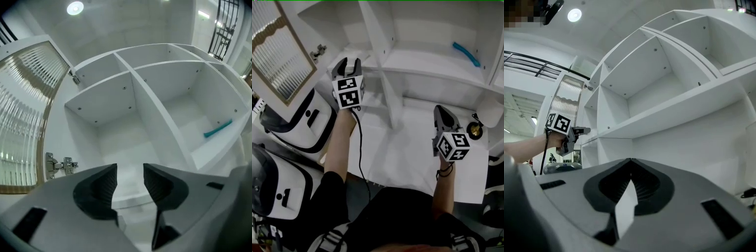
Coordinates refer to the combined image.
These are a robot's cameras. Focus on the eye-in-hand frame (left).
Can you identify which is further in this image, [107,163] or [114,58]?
[114,58]

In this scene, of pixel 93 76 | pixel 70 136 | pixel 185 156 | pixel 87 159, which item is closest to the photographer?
pixel 185 156

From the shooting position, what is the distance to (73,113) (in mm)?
279

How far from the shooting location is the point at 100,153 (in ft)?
1.22

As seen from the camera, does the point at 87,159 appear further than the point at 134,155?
No

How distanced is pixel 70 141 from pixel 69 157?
55 mm

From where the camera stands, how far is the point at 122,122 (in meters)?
0.42

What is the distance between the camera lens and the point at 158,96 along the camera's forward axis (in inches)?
14.24

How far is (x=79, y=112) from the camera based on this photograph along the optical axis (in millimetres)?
304

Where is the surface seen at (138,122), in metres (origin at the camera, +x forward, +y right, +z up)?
(0.401, 0.071, 0.020)

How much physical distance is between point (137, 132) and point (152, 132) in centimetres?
11.9

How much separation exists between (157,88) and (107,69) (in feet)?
1.22

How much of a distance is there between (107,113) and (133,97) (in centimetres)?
15.5

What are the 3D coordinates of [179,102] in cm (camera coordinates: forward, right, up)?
(39.0, 33.6, 14.9)

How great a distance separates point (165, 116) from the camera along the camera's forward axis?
5.22 inches

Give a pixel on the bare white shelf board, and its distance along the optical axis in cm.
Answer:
(122, 143), 37.8 cm

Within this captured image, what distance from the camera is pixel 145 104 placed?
0.714 ft

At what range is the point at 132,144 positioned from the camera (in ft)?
1.19
